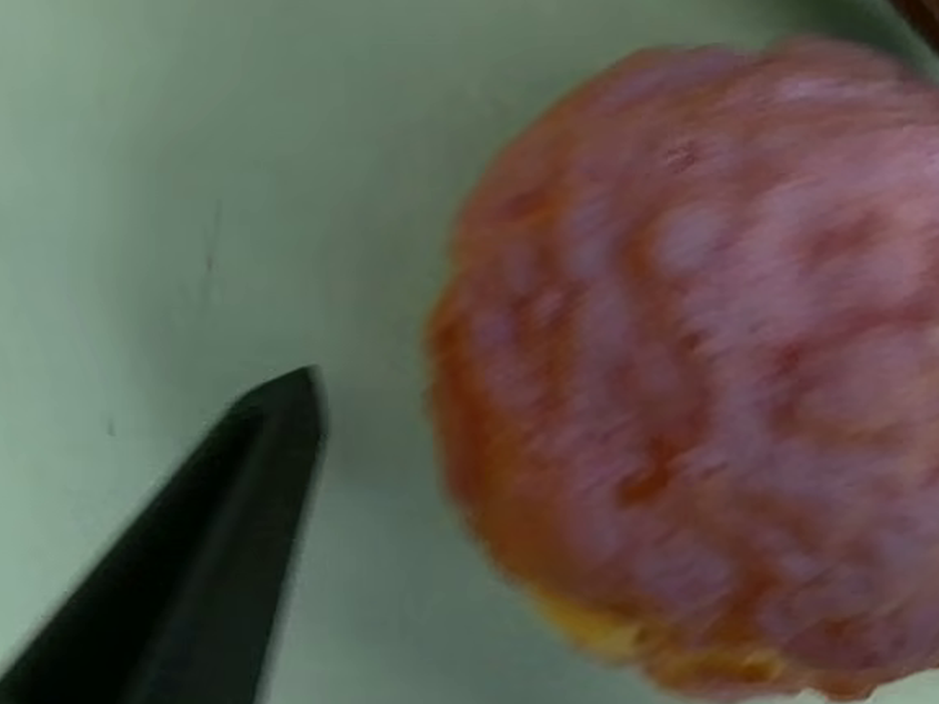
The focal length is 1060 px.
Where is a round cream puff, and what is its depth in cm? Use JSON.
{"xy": [769, 365], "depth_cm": 8.9}
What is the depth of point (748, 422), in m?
0.090
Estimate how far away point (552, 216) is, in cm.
9.3
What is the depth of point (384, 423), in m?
0.145
